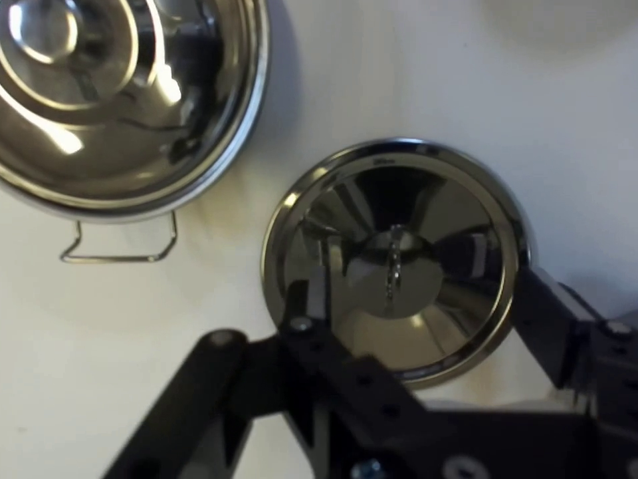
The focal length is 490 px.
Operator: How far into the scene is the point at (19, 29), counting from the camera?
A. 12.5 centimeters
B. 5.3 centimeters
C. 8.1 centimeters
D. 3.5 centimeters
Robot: A.
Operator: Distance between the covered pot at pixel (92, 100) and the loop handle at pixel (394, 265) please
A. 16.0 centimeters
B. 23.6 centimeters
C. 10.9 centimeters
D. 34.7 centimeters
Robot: C.
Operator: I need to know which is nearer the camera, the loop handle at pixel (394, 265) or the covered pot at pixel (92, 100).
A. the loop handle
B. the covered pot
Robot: B.
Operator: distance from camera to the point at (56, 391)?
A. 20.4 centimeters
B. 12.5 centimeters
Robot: A.
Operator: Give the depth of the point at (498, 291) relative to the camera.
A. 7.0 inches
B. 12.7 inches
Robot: A.
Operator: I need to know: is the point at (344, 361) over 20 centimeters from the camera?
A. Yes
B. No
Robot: B.
